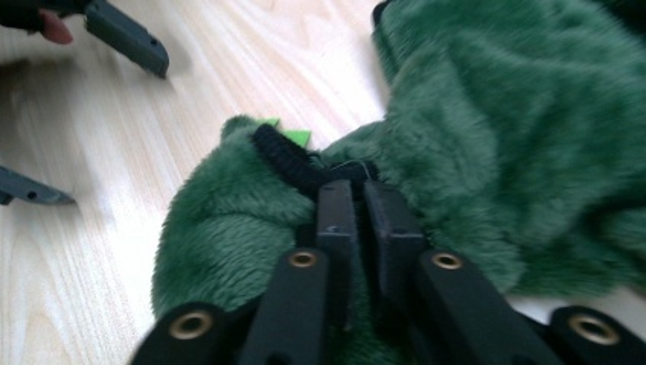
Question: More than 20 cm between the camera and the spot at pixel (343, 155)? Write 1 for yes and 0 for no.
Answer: 0

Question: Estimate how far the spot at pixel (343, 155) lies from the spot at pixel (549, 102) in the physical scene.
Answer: 6.3 cm

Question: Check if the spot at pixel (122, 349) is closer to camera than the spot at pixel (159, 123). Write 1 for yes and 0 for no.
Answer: 1

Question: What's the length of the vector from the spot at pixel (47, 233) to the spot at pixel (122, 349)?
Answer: 7.2 cm

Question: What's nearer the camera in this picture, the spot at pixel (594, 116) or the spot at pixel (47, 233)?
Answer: the spot at pixel (594, 116)

